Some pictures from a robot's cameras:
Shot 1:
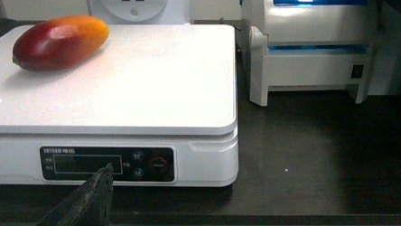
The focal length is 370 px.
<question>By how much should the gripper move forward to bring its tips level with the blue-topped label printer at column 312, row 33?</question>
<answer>About 38.4cm</answer>
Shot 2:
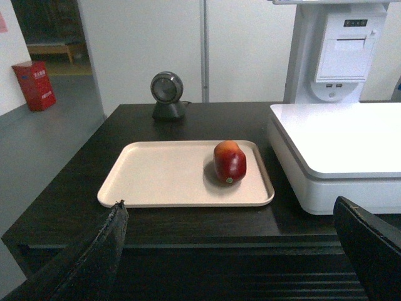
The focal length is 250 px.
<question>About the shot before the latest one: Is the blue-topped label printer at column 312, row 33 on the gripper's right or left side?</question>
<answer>Right</answer>
